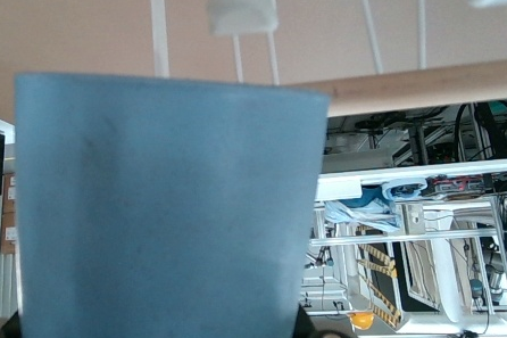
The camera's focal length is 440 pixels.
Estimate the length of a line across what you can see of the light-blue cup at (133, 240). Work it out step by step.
Real span ≈ 7.2 cm
Endpoints: (19, 240), (307, 240)
Span in the image = 307 − 19 = 288 px
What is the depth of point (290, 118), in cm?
9.9
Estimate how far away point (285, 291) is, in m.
0.111
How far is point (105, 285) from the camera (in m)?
0.098
